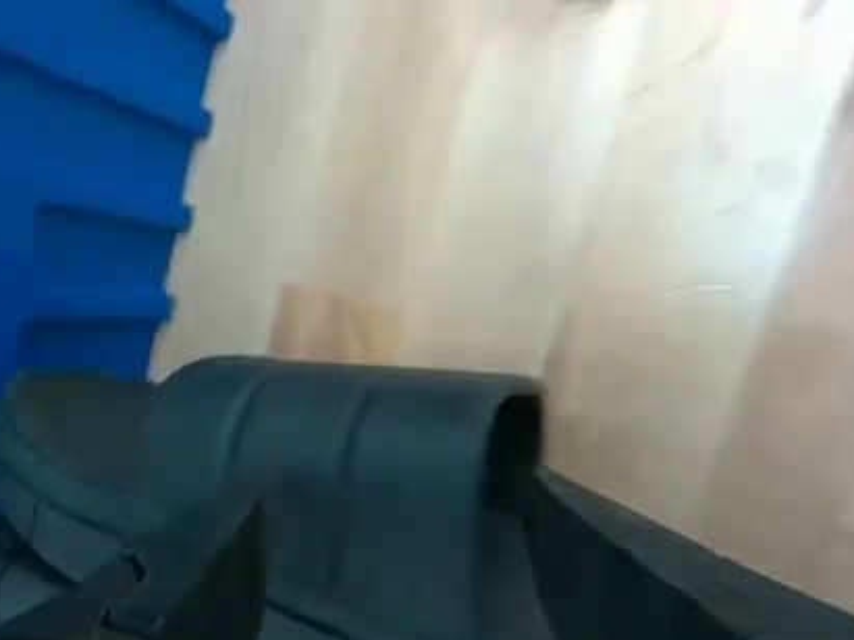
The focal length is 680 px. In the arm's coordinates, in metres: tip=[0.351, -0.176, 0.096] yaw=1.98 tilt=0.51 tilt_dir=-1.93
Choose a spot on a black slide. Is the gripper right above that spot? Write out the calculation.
Black slide: at (333, 445)
Spot straight below the gripper: (411, 491)
Offset right in the picture ≈ -0.015 m
Offset up in the picture ≈ 0.008 m
Picture right, in the arm's axes = (cos(yaw), sin(yaw)) = (cos(1.98), sin(1.98)) = (-0.398, 0.917)
Picture up, in the arm's axes = (-sin(yaw), cos(yaw)) = (-0.917, -0.398)
Move = offset right × picture right + offset up × picture up = -0.015 × (-0.398, 0.917) + 0.008 × (-0.917, -0.398) = (-0.001, -0.017) m
Target = tip + move = (0.351, -0.176) + (-0.001, -0.017) = (0.350, -0.193) m
Distance to move = √((-0.001)² + (-0.017)²) = 0.017 m
Lined up (within 0.02 m)? 0.017 < 0.02, so yes
